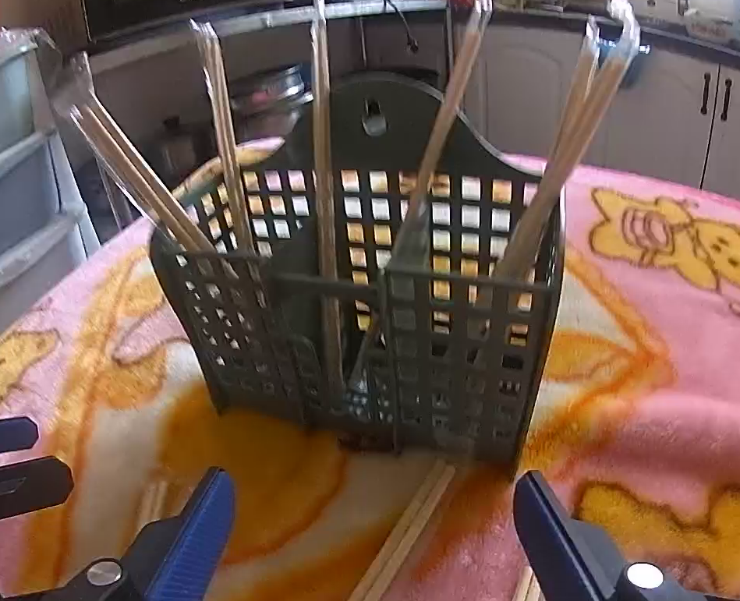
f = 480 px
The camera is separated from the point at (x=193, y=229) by 0.213 m.
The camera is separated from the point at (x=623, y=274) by 0.338 m.
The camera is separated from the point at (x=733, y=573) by 0.144 m.
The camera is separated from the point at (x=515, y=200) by 0.210 m.
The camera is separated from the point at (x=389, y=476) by 0.218 m.
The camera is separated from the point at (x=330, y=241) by 0.226 m.
